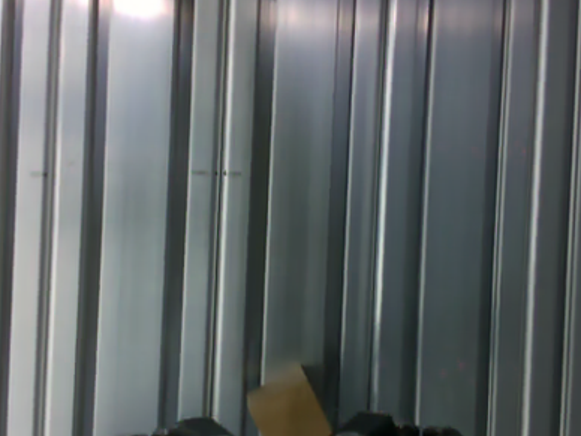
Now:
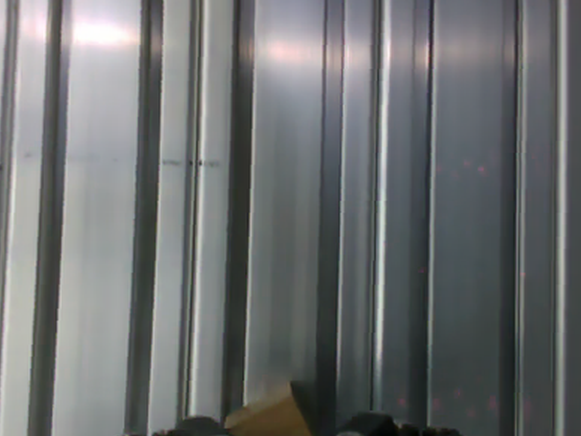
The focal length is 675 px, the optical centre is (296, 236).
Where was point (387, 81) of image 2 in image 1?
[388, 104]
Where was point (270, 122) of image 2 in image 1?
[285, 138]
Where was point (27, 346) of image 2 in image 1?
[71, 335]
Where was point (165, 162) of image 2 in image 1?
[193, 172]
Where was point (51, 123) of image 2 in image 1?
[90, 137]
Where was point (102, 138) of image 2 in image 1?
[136, 151]
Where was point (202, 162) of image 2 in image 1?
[226, 171]
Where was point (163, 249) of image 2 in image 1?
[191, 250]
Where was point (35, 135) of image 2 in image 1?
[75, 147]
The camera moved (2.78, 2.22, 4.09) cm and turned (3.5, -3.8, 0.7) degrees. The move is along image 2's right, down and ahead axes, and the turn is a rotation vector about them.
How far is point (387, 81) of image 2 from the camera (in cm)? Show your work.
In image 1: (388, 104)
Lens distortion: small
Without the rotation = (388, 104) rotated by (-3.5, 3.8, -0.7) degrees = (432, 144)
Parallax in y = 144 - 81 = 63 px
Pixels from centre = 144 - 236 = -92 px
Depth = (focal length * move down - pixels from centre * move ahead) / parallax = (675 * 2.22 - (-92) * 4.09) / 63 = (1498.5 - (-376.28)) / 63 = 1874.78 / 63 = 29.8 cm
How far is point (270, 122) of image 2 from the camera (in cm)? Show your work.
In image 1: (285, 138)
Lens distortion: small
Without the rotation = (285, 138) rotated by (-3.5, 3.8, -0.7) degrees = (329, 180)
Parallax in x = 329 - 270 = 59 px
Pixels from centre = 329 - 296 = 33 px
Depth = (focal length * move right - pixels from centre * move ahead) / parallax = (675 * 2.78 - 33 * 4.09) / 59 = (1876.5 - 134.97) / 59 = 1741.53 / 59 = 29.5 cm
